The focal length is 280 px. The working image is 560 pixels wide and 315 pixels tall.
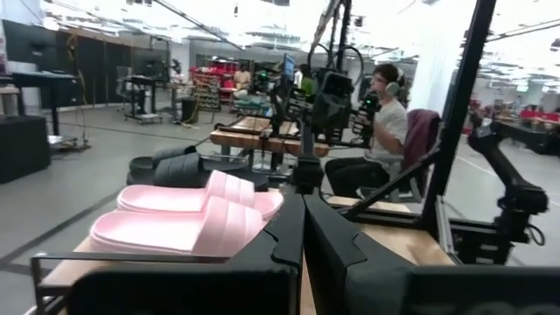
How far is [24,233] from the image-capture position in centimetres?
201.9

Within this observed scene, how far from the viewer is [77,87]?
13.312ft

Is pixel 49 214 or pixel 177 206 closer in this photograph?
pixel 177 206

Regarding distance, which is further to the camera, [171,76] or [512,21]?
[171,76]

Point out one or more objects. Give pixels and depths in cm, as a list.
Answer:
- table (273, 142): 182.7 cm

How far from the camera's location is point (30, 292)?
4.967ft

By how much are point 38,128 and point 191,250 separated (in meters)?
3.724

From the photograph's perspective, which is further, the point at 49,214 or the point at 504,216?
the point at 49,214

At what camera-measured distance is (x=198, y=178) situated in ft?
1.597

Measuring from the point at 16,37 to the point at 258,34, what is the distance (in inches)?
135.03

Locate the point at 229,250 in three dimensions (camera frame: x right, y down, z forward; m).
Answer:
(-0.056, 0.097, 0.304)

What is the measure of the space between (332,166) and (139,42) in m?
5.267

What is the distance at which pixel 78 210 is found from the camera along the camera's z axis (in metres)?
2.392

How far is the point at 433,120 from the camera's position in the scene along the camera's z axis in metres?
1.902

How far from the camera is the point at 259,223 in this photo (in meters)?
0.342

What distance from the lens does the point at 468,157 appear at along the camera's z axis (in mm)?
5079

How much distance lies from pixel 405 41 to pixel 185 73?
4205 mm

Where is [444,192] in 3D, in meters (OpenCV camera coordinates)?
(0.446, 0.088, 0.775)
